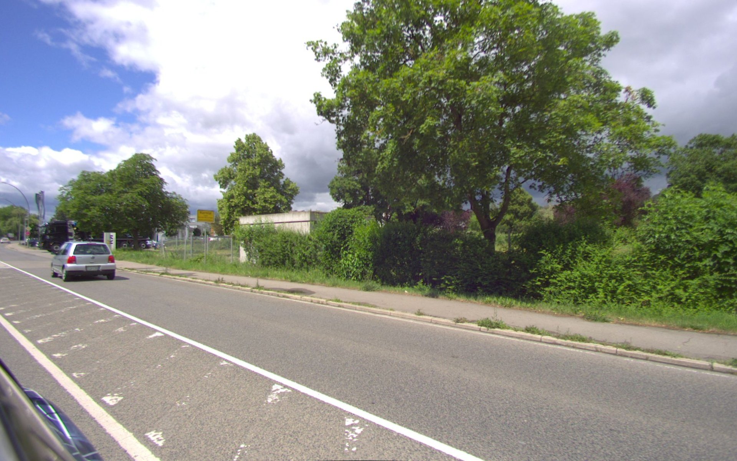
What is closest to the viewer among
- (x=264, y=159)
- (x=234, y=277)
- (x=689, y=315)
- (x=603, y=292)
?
(x=689, y=315)

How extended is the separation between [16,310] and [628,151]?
14.0 metres

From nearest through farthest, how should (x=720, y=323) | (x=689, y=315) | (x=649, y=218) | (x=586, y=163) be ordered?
(x=720, y=323), (x=689, y=315), (x=649, y=218), (x=586, y=163)

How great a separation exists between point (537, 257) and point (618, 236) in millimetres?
1858

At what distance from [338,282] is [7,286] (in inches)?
413

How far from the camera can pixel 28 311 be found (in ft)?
25.7

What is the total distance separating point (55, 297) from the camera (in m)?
9.84

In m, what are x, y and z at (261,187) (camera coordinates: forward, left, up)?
(37.47, 9.89, 3.96)

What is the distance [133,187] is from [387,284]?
36743mm

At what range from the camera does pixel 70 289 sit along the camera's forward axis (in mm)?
11725

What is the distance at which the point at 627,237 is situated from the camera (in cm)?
865

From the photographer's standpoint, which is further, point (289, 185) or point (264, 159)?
point (289, 185)

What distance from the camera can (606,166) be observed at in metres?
9.59

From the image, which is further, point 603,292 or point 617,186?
point 617,186

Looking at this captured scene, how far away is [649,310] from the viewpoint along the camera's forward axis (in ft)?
25.6

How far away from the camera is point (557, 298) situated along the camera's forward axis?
934 centimetres

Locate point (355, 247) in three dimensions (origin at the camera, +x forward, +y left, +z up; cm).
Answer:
(1408, 28, -64)

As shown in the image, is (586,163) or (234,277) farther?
(234,277)

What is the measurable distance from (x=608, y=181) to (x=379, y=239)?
6.96 metres

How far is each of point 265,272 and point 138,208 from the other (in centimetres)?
3040

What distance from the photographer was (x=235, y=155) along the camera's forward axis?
3867cm

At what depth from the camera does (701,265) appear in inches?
303

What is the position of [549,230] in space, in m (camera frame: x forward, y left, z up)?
(9.68, -4.72, -0.04)
